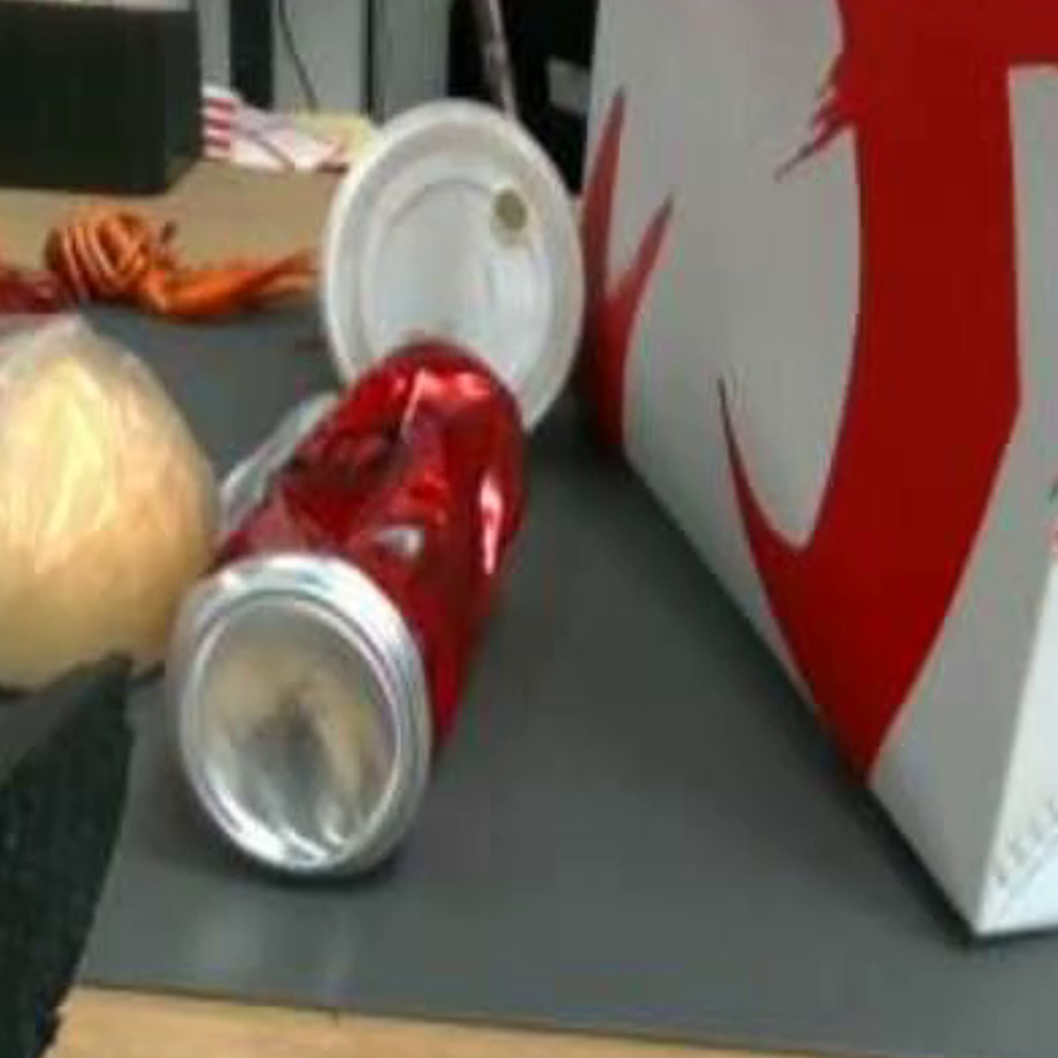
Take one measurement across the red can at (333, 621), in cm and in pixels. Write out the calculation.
True size ≈ 14.2 cm
Endpoints: (244, 850), (443, 344)
Size in the image = √((443 - 244)² + (850 - 344)²) = 544 px
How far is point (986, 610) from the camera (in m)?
0.267
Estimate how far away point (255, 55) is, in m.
1.409
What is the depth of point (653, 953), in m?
0.269
